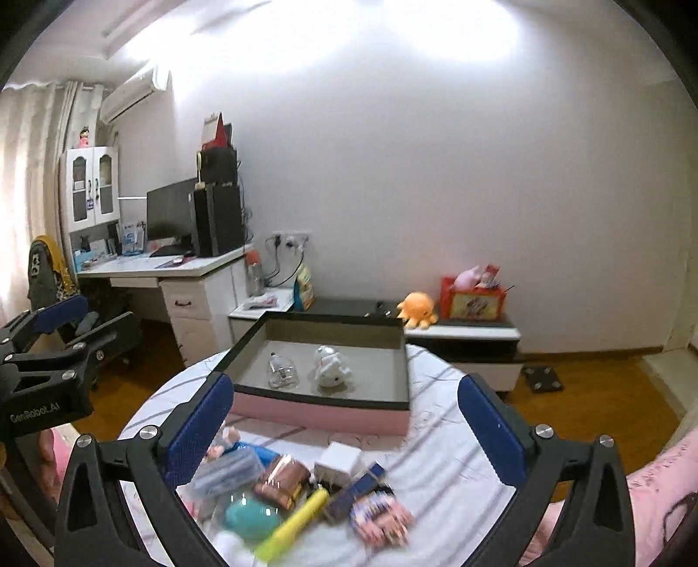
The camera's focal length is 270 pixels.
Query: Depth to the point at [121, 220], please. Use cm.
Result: Approx. 170.2 centimeters.
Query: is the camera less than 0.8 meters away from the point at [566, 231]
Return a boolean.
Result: False
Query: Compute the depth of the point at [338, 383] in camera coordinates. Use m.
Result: Approx. 0.399 meters.
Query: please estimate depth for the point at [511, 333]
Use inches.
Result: Approx. 43.8 inches.
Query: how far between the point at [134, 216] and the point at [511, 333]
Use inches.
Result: Approx. 108.6 inches.
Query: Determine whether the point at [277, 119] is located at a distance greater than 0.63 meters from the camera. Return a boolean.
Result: True
